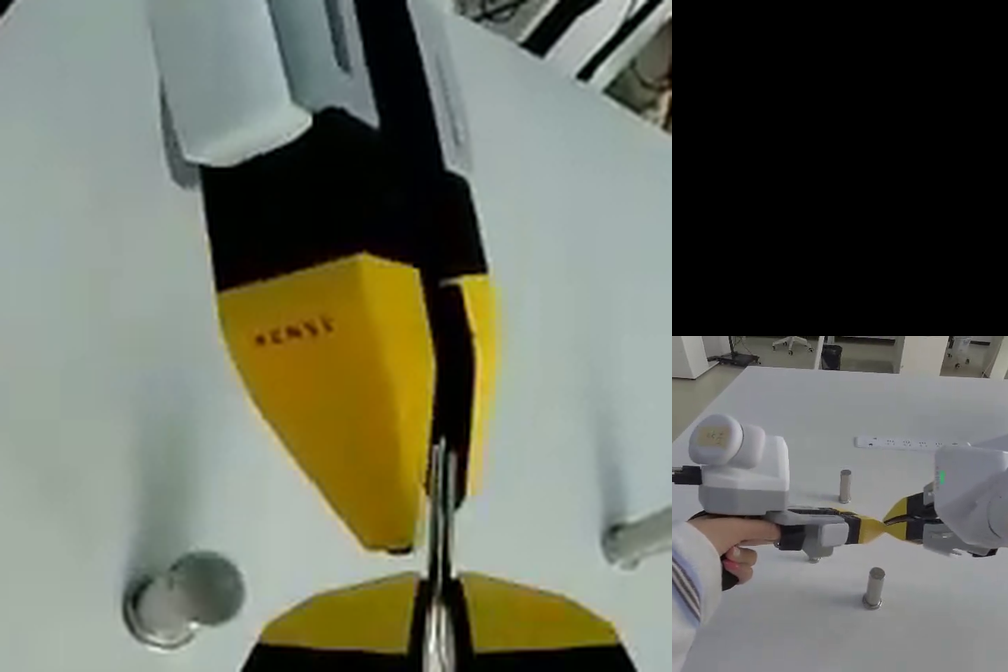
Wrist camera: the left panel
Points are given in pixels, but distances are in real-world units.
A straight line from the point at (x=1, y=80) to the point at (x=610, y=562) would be 0.371 m long.
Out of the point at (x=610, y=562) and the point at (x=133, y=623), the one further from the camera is the point at (x=610, y=562).
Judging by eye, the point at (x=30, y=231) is 0.249 m from the camera.
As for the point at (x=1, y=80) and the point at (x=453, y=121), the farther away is the point at (x=1, y=80).
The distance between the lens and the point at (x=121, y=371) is 0.240 m.
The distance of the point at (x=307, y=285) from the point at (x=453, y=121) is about 0.065 m.
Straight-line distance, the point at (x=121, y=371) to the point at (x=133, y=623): 0.091 m.
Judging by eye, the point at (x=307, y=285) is 0.097 m from the camera.
